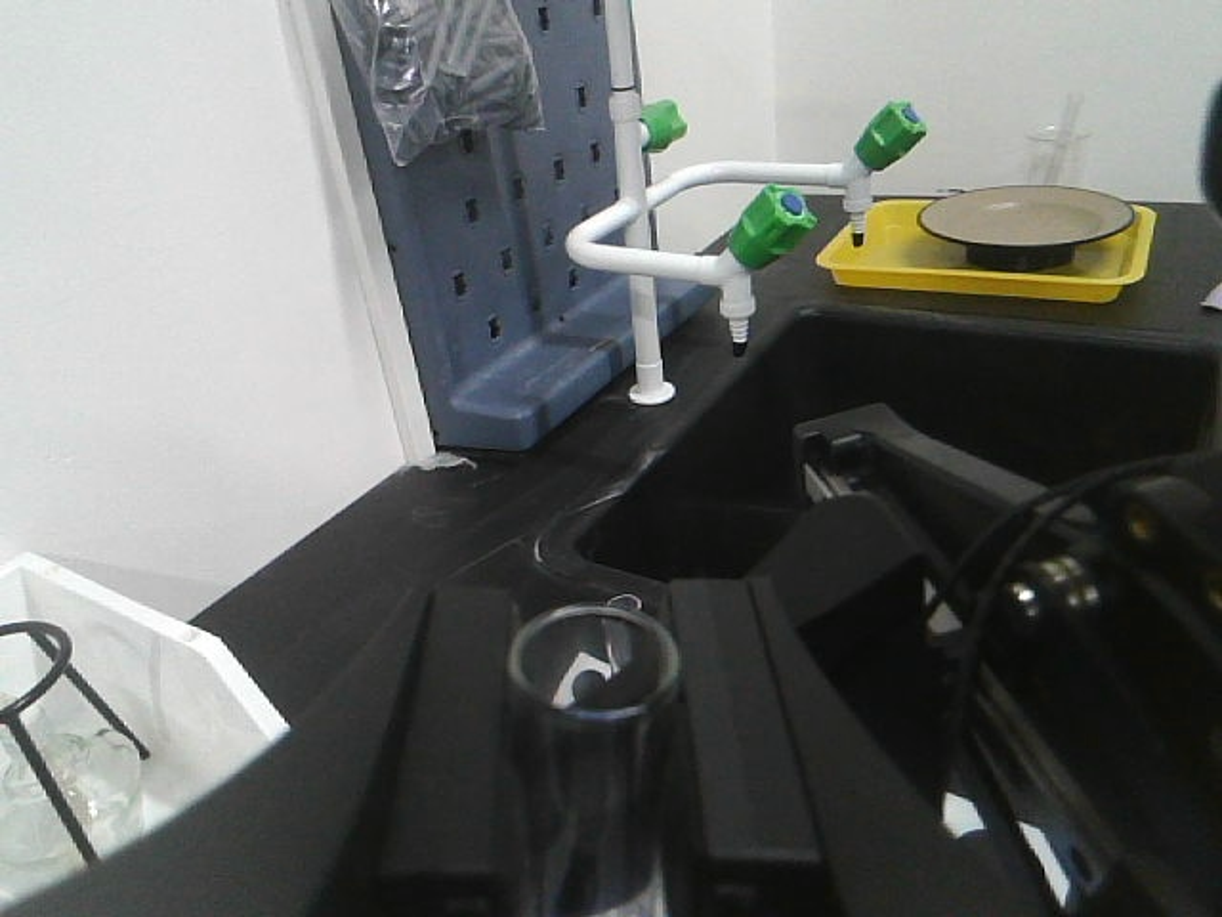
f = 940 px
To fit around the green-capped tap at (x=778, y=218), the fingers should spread 41 mm.
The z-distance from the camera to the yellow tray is 1120 mm.
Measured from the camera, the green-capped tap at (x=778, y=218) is 610 mm away.
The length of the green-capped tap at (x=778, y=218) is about 59 mm.
